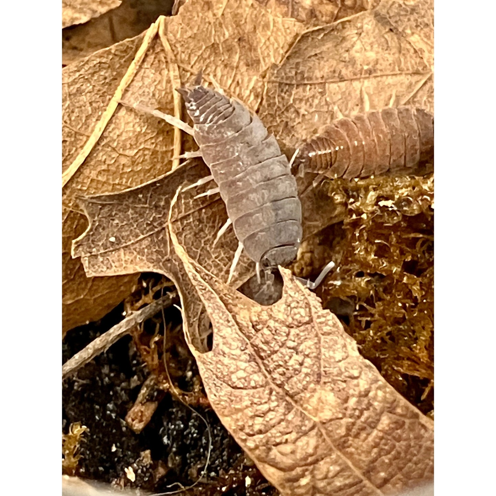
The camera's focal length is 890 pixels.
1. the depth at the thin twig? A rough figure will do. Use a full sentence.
In this image, the depth of the thin twig is roughly 52 millimeters.
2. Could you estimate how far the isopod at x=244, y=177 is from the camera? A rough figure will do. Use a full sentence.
From the viewpoint of this photo, the isopod at x=244, y=177 is 50 millimeters away.
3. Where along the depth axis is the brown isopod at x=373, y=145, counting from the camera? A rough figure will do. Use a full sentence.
The camera depth at the brown isopod at x=373, y=145 is 50 millimeters.
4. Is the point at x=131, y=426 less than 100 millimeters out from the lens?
Yes
